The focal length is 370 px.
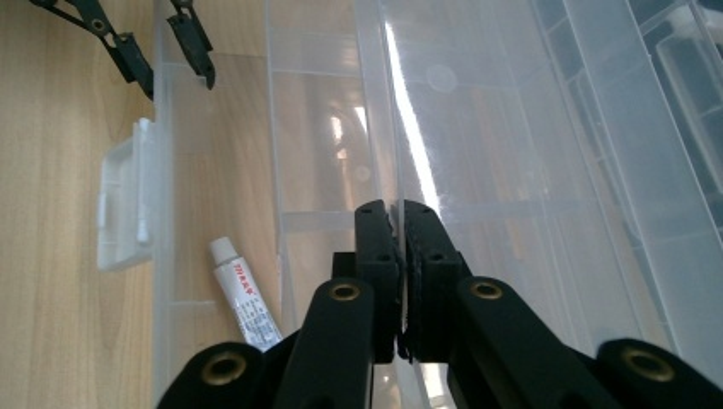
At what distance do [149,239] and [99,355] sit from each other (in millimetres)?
113

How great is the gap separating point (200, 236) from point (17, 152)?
12.7cm

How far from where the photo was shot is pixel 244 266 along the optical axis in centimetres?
24.4

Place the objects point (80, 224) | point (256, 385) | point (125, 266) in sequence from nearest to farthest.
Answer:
point (256, 385) → point (125, 266) → point (80, 224)

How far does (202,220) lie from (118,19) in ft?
0.596

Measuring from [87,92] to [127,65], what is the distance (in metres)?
0.111

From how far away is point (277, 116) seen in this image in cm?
30.6

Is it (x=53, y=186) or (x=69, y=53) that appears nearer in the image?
(x=53, y=186)

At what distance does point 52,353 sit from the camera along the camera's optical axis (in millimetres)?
216

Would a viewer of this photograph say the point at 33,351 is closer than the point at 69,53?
Yes

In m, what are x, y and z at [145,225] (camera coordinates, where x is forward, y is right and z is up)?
(0.167, -0.097, -0.010)

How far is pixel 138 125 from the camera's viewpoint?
17.9 centimetres

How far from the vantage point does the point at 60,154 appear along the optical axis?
251mm

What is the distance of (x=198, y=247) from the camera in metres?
0.259

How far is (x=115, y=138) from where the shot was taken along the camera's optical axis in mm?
265

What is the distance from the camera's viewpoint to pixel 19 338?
0.214 m

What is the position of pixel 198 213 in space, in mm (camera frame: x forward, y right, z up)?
(266, -117, -7)

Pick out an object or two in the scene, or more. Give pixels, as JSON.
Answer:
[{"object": "lift-out tray", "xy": [512, 171]}]
